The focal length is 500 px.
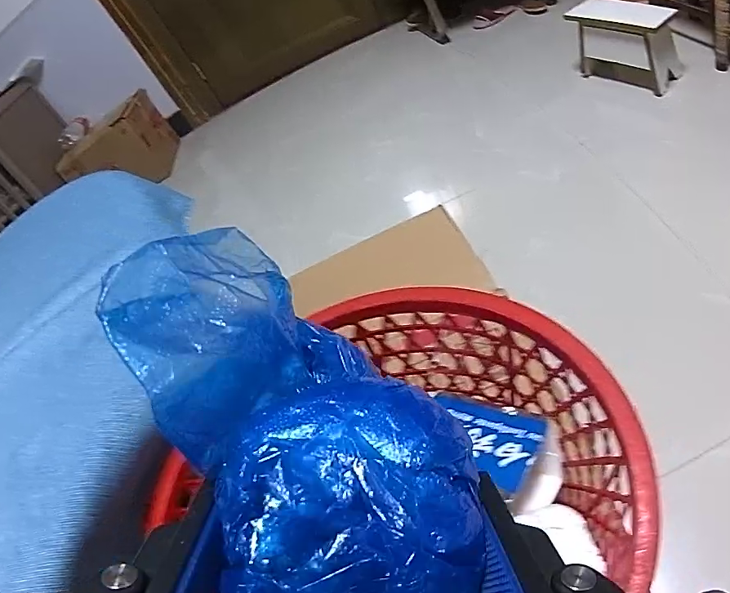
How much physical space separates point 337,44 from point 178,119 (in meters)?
0.927

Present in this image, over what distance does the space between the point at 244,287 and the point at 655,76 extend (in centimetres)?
146.6

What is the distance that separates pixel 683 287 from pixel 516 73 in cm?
102.1

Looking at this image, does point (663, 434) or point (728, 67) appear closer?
point (663, 434)

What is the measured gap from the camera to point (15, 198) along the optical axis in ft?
5.925

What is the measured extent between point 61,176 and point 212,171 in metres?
0.782

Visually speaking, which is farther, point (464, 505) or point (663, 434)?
point (663, 434)

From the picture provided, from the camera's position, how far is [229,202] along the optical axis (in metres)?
1.730

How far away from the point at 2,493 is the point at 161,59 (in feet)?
8.239

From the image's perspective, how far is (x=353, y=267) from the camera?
484 mm

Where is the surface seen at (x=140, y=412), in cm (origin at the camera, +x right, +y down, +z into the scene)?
(-12.0, 6.0, 24.4)

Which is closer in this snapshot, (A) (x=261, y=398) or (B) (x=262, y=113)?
(A) (x=261, y=398)

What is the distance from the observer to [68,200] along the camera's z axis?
54.3 centimetres

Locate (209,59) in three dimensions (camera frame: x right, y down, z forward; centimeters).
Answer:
(-78.0, -124.4, 230.4)

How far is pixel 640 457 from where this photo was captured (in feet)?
0.530

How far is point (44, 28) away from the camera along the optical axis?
189.0 centimetres

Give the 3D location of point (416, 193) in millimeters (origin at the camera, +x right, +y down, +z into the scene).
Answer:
(136, -269, 1295)

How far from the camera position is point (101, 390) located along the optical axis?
246 mm

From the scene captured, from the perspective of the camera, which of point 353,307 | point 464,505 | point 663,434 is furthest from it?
point 663,434

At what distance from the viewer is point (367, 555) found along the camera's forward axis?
0.270 ft

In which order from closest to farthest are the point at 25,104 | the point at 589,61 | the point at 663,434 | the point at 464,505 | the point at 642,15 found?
the point at 464,505 → the point at 663,434 → the point at 642,15 → the point at 589,61 → the point at 25,104

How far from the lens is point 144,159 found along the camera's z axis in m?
2.094

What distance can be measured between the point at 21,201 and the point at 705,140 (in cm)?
249.4
